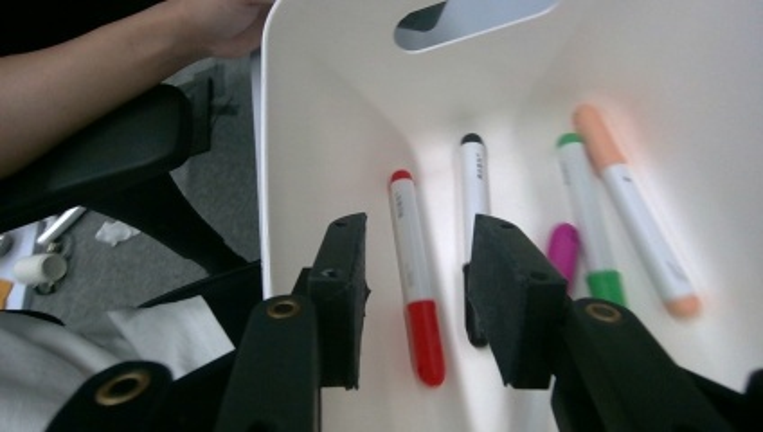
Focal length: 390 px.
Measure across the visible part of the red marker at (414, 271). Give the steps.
True span ≈ 13.1 cm
Endpoints: (399, 170), (431, 383)
Span in the image = √((431 - 399)² + (383 - 170)²) = 215 px
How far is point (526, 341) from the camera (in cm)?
7.6
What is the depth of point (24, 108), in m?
0.295
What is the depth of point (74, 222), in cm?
124.6
